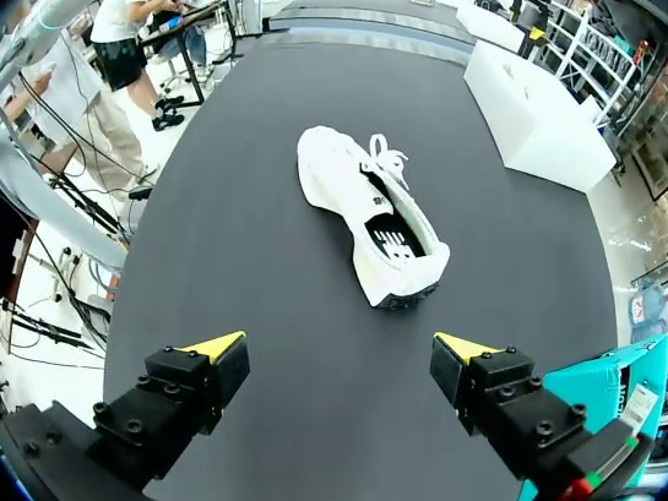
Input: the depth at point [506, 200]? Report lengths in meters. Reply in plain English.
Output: The distance between the lens and point [506, 200] is 0.389 m.
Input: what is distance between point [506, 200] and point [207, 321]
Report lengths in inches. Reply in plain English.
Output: The vector from point [506, 200] to point [207, 321] has a length of 20.6 in.
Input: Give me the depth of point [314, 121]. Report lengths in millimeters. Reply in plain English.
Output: The distance from the camera to point [314, 121] is 449 mm.
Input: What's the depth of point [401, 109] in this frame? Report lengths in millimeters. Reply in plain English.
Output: Along the camera's viewing axis, point [401, 109] is 472 mm out.
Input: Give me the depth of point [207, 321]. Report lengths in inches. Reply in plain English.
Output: From the viewpoint of this photo, point [207, 321] is 11.9 in away.
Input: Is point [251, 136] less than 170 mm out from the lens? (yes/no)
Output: No
